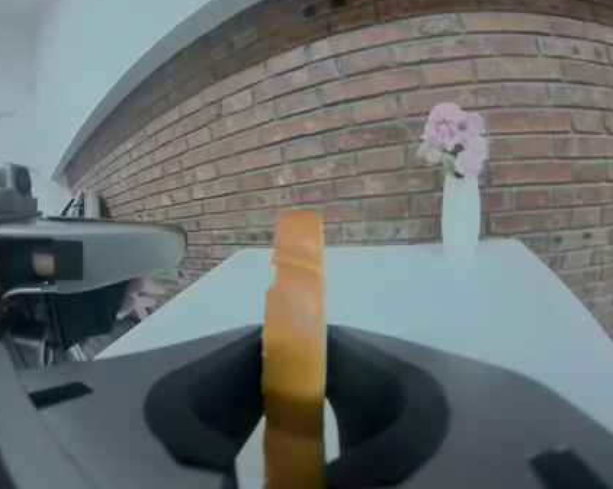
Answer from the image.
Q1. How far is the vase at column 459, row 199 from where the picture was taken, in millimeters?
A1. Somewhere near 352 mm.

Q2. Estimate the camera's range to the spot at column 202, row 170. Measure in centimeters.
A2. It's about 65.8 cm away.

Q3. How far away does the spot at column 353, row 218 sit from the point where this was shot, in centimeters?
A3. Maybe 54.6 cm.

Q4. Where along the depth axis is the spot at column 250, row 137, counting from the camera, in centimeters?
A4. Approximately 55.3 cm.

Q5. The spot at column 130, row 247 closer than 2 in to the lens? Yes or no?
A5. No.

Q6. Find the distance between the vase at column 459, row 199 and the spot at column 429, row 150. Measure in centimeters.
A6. Around 11.0 cm, point to point.

